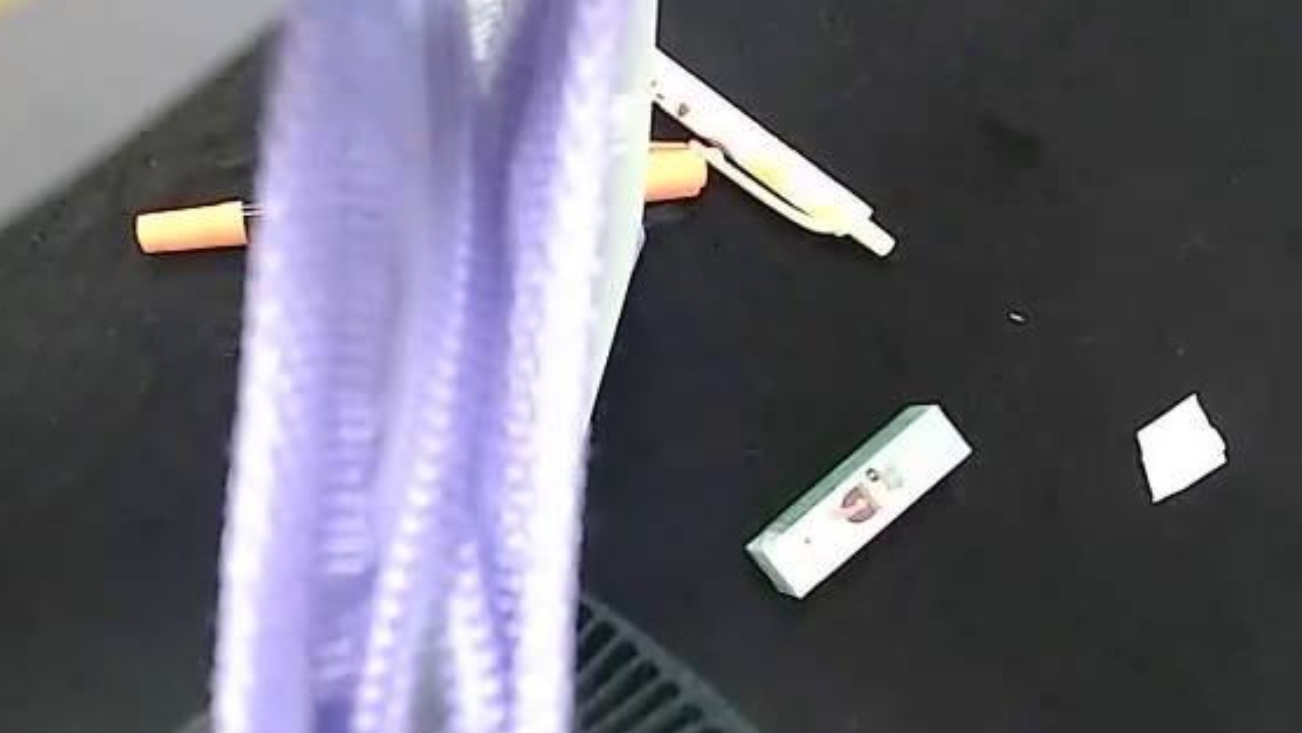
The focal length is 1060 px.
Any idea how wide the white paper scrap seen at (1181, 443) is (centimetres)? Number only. 2.4
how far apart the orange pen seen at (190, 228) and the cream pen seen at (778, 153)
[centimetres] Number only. 15.2
